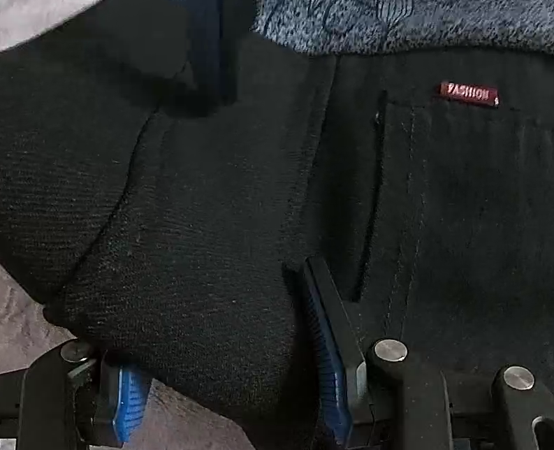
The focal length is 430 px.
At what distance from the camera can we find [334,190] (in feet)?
0.520

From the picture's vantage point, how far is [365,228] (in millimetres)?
152

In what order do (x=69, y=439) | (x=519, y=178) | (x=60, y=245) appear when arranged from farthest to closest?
(x=519, y=178), (x=60, y=245), (x=69, y=439)

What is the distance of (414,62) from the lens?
17.1 centimetres

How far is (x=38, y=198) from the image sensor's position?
9.0cm

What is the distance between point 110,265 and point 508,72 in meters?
0.175

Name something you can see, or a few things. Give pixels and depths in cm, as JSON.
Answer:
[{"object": "red tag", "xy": [469, 93], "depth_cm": 16.3}, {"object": "black pants", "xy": [474, 240], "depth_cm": 14.4}]

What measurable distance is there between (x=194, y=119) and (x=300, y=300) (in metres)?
0.068

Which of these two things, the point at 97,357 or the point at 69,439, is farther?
the point at 97,357

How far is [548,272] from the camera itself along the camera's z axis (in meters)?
0.136

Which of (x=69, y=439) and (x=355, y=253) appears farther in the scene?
(x=355, y=253)

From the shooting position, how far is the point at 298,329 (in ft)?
0.399

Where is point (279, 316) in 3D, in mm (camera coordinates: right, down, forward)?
(1, 26, 122)

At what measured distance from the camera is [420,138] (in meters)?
0.159

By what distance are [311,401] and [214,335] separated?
32 millimetres

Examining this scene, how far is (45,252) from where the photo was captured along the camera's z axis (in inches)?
3.56

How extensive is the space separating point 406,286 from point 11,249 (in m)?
0.121

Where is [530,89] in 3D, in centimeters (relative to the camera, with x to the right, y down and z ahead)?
(11.4, -5.4, 16.0)
